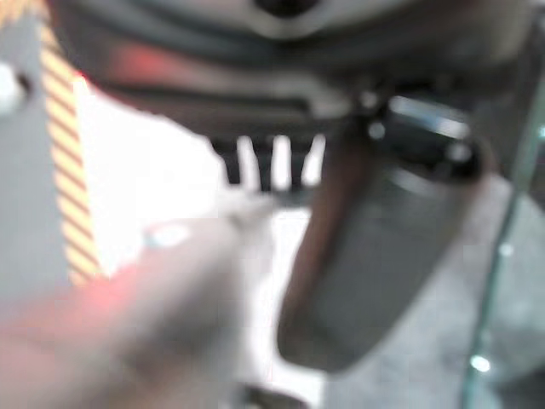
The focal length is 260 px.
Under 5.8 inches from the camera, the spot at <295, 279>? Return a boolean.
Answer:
true
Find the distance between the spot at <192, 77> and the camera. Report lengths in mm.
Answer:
45 millimeters
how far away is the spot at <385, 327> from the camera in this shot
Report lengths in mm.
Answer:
82 millimeters
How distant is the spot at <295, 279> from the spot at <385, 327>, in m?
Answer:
0.032 meters
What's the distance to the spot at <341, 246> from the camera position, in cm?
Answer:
6.2 centimeters
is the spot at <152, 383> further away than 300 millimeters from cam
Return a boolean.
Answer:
false
